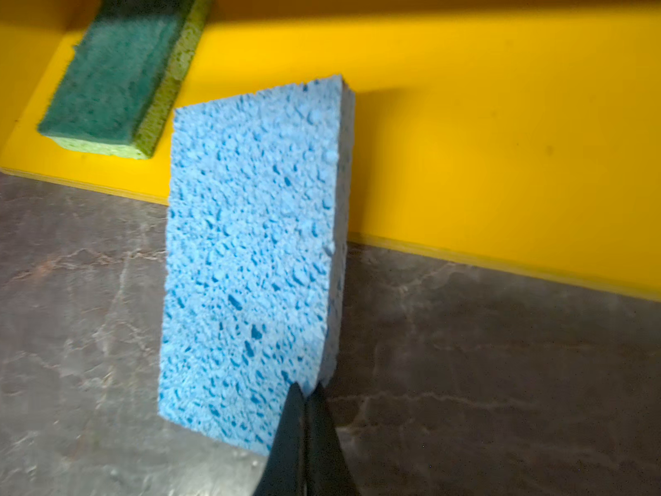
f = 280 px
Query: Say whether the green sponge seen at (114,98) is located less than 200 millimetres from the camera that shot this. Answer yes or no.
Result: yes
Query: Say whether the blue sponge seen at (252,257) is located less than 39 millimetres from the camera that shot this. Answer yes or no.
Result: no
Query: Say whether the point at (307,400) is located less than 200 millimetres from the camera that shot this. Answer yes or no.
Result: yes
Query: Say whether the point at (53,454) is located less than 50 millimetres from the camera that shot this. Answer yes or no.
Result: no
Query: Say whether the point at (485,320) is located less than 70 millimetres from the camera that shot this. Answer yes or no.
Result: no
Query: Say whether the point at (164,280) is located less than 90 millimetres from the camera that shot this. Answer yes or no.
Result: no
